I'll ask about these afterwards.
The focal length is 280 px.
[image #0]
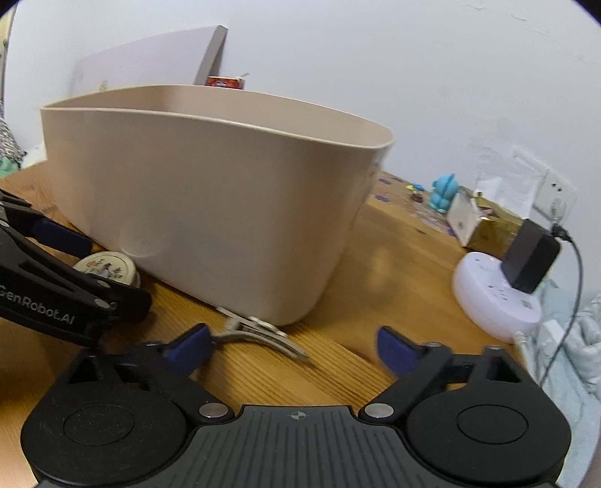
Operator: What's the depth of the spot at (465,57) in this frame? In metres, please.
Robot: 0.36 m
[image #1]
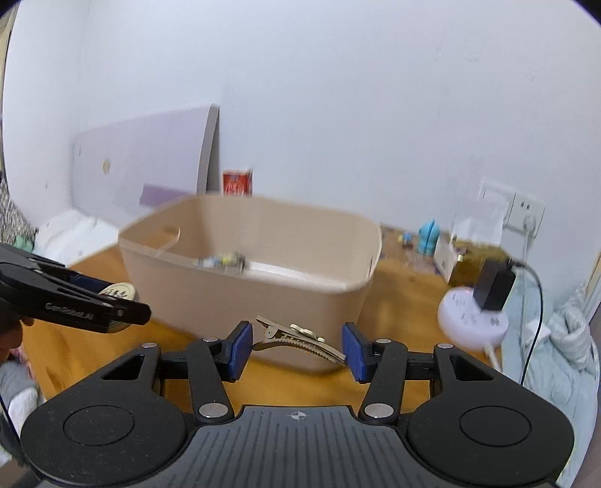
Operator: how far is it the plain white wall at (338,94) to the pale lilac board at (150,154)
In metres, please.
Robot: 0.75 m
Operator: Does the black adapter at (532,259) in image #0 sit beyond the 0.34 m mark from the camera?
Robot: No
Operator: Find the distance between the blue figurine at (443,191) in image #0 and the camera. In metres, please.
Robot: 0.42 m
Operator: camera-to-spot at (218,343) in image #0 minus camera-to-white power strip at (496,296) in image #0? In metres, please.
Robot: -0.05 m
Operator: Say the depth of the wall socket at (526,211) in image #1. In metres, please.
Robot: 0.48 m
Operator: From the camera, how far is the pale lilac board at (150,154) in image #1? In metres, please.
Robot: 0.93 m
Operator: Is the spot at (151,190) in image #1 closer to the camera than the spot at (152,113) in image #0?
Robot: No
